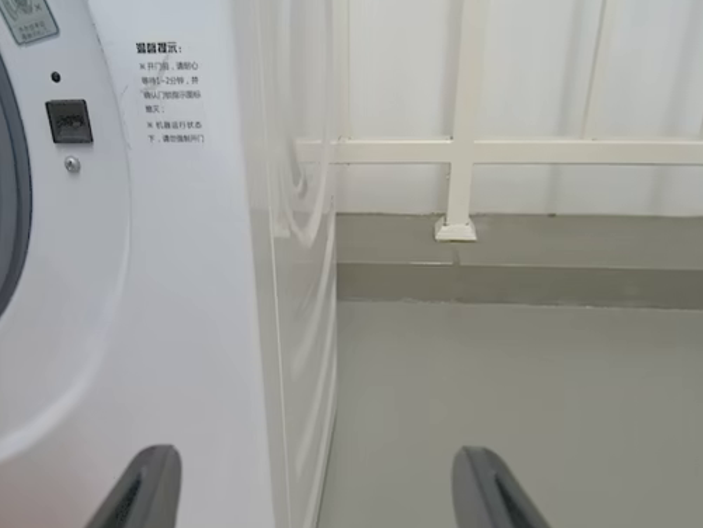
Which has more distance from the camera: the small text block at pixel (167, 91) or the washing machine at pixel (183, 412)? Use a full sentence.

Of the washing machine at pixel (183, 412) and the small text block at pixel (167, 91), the one sitting further away is the washing machine.

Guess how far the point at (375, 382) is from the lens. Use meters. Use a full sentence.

The point at (375, 382) lies at roughly 1.021 m from the camera.

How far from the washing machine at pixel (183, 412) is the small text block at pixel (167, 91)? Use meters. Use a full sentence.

The distance from the small text block at pixel (167, 91) to the washing machine at pixel (183, 412) is 0.189 m.

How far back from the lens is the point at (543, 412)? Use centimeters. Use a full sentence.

Measured from the camera, the point at (543, 412) is 95.1 cm away.

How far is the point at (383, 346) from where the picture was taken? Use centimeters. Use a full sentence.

The point at (383, 346) has a depth from the camera of 113.0 cm.

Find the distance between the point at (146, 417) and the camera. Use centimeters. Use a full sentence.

The point at (146, 417) sits 42.6 cm from the camera.

